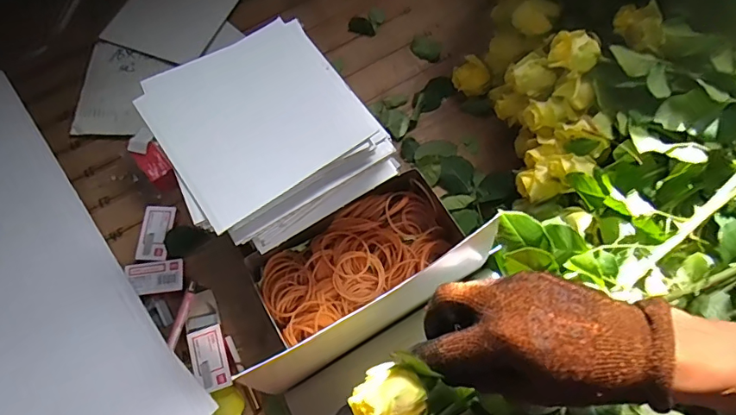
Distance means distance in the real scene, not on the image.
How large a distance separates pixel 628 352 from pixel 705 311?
7.14 inches

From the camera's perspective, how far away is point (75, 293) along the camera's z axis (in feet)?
1.746

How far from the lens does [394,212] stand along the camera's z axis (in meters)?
0.529

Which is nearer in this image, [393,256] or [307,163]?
[307,163]

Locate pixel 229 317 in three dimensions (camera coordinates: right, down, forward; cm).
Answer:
(-15.9, 12.6, 54.7)

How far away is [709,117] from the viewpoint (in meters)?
0.475

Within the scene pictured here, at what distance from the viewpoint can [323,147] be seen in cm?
41.5

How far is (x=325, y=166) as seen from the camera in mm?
408

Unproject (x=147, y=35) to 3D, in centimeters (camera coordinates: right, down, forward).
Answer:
(-35.8, -27.9, 77.3)

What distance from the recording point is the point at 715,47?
0.485 m

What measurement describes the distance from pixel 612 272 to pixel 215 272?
41.4 centimetres

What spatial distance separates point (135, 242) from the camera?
22.94 inches

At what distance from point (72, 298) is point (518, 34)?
0.603 meters

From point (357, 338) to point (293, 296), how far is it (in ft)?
0.285

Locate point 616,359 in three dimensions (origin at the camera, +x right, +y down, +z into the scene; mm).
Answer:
(133, 81, 259)

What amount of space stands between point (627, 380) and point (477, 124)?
43.0cm

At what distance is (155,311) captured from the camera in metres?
0.541

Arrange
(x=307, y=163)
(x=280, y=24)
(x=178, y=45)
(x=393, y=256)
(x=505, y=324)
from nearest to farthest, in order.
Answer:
(x=505, y=324), (x=307, y=163), (x=280, y=24), (x=393, y=256), (x=178, y=45)

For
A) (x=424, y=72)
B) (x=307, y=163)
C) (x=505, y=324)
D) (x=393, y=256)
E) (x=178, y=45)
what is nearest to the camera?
(x=505, y=324)

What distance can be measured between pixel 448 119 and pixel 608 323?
0.423 metres

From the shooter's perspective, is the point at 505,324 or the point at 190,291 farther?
the point at 190,291

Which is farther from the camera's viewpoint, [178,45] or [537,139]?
[178,45]

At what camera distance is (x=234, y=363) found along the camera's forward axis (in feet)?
1.706
